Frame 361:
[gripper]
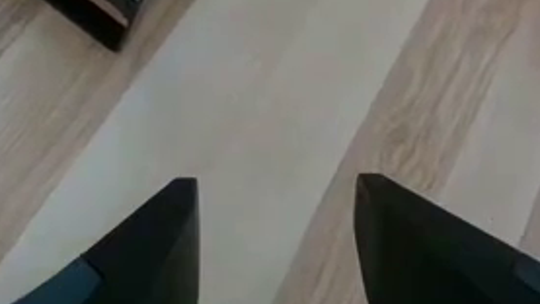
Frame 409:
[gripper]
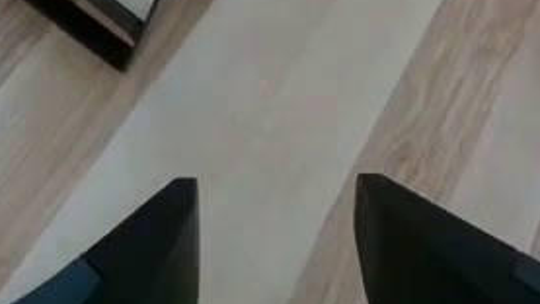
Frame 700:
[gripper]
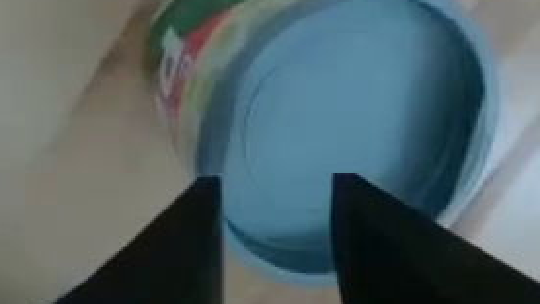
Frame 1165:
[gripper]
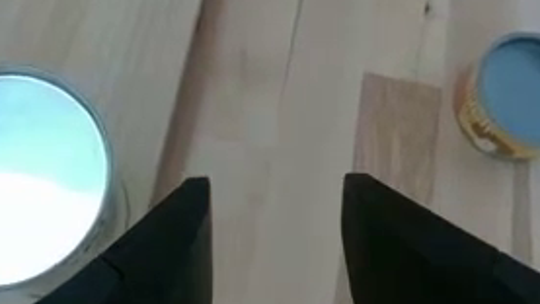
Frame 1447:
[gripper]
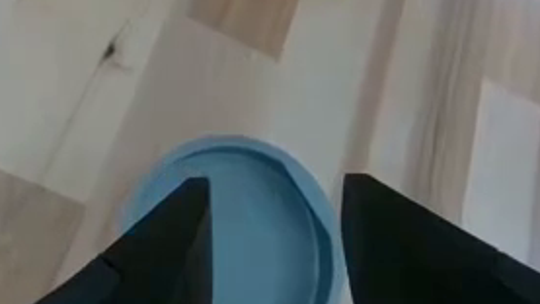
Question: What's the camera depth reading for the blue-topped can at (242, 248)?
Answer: 180mm

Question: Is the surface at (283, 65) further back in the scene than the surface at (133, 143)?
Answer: yes

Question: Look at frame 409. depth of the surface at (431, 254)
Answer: 79mm

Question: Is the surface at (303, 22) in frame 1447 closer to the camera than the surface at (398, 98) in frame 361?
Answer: yes

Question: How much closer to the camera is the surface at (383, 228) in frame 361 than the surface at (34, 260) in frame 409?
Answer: 120mm

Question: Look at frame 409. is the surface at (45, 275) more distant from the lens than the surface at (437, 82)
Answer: no

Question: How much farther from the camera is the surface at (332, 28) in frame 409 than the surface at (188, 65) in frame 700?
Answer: 154mm

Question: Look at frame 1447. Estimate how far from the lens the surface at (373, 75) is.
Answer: 247mm

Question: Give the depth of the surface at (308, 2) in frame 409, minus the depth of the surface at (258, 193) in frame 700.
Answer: 153mm

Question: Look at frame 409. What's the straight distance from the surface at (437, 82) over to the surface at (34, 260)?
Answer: 190mm

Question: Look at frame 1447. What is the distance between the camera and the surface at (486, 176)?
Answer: 258mm

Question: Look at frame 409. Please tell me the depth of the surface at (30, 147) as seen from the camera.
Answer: 221mm

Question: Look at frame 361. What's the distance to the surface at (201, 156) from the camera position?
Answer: 242mm

